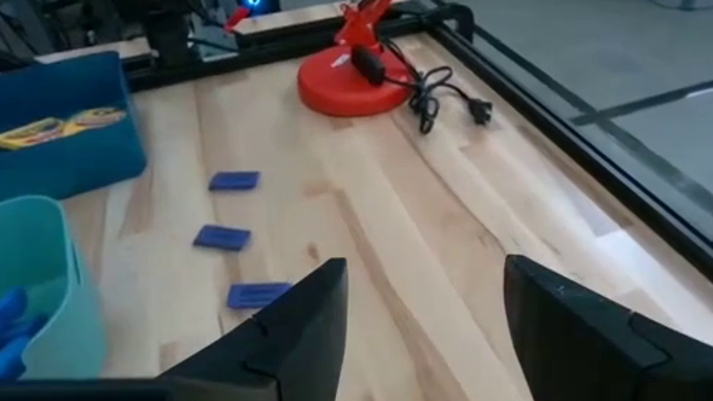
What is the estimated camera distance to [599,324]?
6.9 centimetres

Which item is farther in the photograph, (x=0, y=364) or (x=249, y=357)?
(x=0, y=364)

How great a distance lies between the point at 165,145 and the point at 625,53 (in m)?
2.618

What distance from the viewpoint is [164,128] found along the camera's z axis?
0.566m

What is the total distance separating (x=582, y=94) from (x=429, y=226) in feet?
6.798

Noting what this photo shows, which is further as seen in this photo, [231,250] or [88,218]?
[88,218]

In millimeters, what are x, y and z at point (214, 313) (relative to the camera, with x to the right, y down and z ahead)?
(-108, 86, 362)

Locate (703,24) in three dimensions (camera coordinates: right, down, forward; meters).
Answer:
(2.048, -1.037, 2.578)

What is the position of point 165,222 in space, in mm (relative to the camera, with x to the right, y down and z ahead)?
(-176, 21, 444)

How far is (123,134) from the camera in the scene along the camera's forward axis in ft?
1.525

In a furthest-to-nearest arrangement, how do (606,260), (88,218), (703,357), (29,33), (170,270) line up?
(29,33)
(88,218)
(170,270)
(606,260)
(703,357)

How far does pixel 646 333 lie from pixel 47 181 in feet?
1.705

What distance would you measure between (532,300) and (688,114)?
2.385 meters

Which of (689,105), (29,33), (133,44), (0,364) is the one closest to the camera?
(0,364)

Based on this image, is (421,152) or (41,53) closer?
(421,152)

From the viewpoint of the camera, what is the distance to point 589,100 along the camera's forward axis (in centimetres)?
210.1

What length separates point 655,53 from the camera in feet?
7.819

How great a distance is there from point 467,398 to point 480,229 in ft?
0.500

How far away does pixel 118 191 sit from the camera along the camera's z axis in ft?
1.590

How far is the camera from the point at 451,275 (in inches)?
14.48

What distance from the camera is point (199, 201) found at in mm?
462

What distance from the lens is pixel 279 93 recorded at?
605mm

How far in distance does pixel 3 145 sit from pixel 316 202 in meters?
0.347
